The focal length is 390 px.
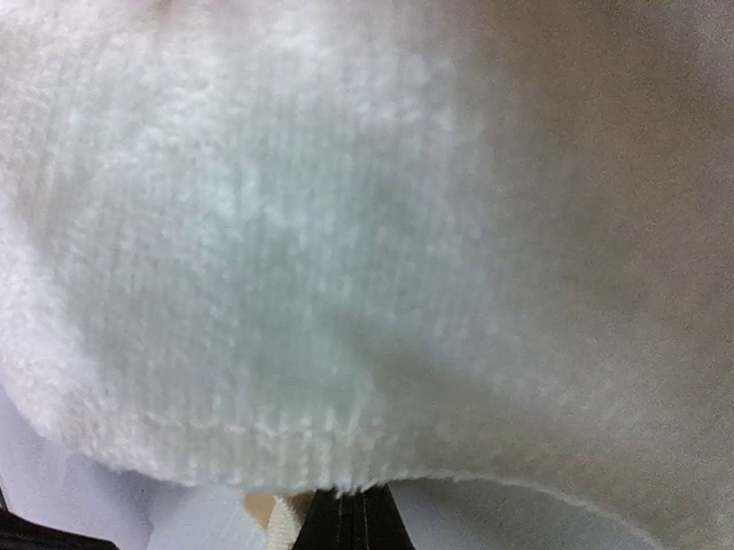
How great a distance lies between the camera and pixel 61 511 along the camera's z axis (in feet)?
0.483

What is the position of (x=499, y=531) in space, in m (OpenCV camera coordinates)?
(0.036, 0.066, 0.083)

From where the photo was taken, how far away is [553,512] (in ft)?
0.260

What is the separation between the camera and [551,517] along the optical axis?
0.079 metres

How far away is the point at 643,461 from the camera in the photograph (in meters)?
0.076

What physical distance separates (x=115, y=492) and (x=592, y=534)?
0.600 feet

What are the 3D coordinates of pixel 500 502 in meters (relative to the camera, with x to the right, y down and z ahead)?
(0.036, 0.058, 0.086)

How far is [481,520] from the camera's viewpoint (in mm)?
86

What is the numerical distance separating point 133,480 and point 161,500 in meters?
0.020

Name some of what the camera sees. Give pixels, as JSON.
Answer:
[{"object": "fluffy fabric", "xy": [345, 264]}, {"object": "cream tie string", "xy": [270, 524]}]

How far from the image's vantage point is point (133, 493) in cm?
13.1

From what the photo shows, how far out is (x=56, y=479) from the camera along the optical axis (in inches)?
6.12

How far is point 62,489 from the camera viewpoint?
5.95 inches
